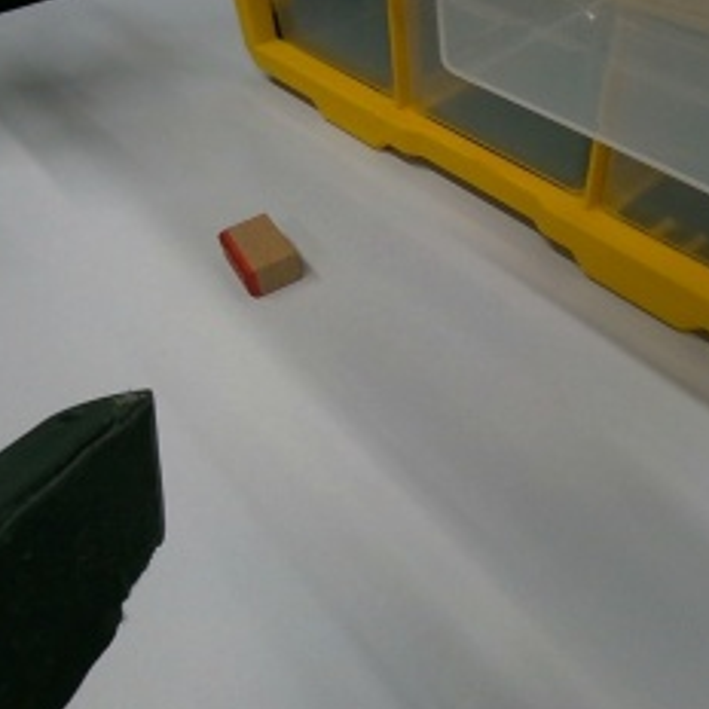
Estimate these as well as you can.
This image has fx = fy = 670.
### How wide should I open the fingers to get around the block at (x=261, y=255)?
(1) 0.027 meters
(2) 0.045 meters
1

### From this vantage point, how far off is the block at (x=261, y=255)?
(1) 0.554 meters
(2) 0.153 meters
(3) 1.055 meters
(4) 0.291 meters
4

